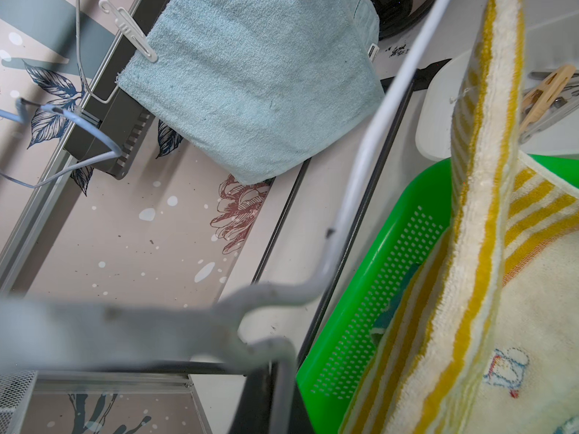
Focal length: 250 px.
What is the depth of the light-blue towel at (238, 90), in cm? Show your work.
Physical size ≈ 38.2 cm
Endpoints: (124, 90), (382, 90)
Apparent size = 382 − 124 = 258 px
Depth = focal length × physical size / apparent size = 250 × 38.2 / 258 = 37.0 cm
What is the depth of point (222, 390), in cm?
52.0
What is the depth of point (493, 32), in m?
0.127
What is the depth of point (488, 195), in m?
0.119
